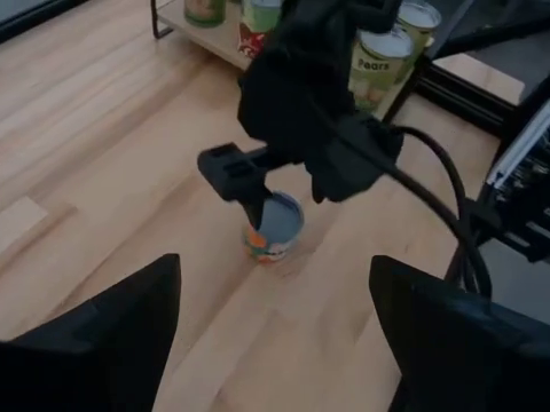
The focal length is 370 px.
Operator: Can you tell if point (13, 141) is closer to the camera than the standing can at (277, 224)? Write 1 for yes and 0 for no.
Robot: 0
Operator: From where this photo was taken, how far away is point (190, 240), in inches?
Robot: approx. 17.4 inches
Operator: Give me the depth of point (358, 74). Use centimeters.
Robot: approx. 49.9 centimeters
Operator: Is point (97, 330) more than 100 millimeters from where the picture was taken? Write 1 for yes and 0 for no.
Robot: 0
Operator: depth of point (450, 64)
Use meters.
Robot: approx. 0.736 meters
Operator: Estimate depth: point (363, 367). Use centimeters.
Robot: approx. 41.1 centimeters
